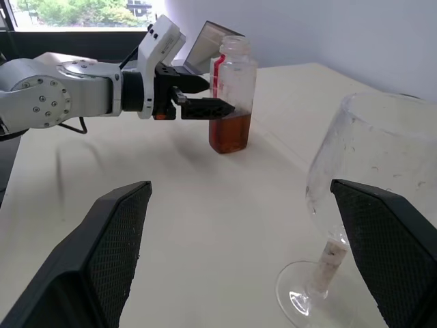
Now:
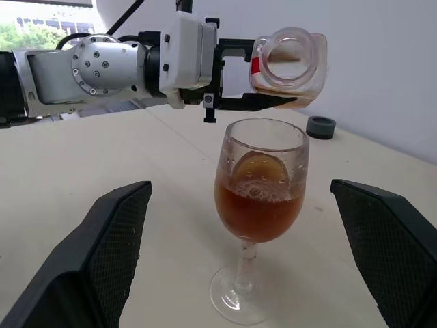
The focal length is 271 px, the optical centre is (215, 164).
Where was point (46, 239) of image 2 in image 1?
hidden
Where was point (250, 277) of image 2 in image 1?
[328, 284]
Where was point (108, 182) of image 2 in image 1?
[169, 155]
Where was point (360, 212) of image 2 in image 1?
on the gripper
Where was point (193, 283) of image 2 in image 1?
[260, 277]
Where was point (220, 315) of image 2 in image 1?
[290, 319]
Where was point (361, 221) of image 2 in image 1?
on the gripper
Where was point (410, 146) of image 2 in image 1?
out of view
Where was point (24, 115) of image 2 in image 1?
moved
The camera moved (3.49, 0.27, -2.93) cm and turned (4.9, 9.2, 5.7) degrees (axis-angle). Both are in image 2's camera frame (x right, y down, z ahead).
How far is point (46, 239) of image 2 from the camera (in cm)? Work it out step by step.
Match in image 1: hidden, so can't triangulate
Depth by eye ≈ 30.9 cm
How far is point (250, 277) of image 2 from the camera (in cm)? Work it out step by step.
Match in image 1: (328, 284)
Lens distortion: small
With the camera's turn undone = (328, 284) rotated by (-4.9, -9.2, -5.7) degrees = (295, 295)
Shift in x = 295 - 250 = 45 px
Pixels from centre = 295 - 215 = 80 px
Depth = (focal length · move right - pixels from centre · move ahead) / shift = (271 · 3.49 - 80 · (-2.93)) / 45 = (945.79 - (-234.4)) / 45 = 1180.19 / 45 = 26.2 cm
